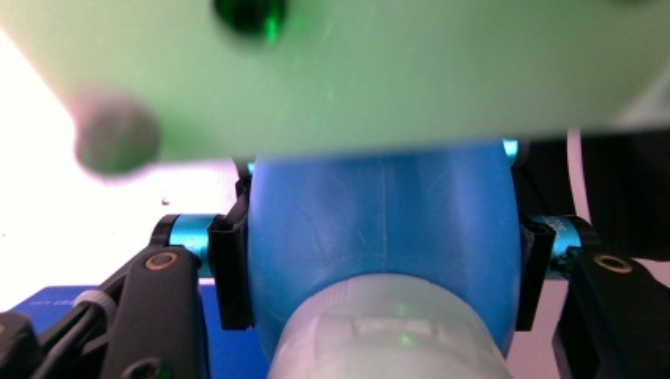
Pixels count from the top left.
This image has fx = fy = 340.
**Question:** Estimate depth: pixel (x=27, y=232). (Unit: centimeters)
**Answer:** 30.0 cm

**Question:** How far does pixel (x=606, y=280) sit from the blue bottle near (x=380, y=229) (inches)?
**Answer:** 1.8 in

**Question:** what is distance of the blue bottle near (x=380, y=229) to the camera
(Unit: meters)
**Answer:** 0.070 m

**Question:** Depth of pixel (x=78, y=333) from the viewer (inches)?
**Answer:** 2.4 in

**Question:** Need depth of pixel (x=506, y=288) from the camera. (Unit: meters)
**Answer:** 0.073 m

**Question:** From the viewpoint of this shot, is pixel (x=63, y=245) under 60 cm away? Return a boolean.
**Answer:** true

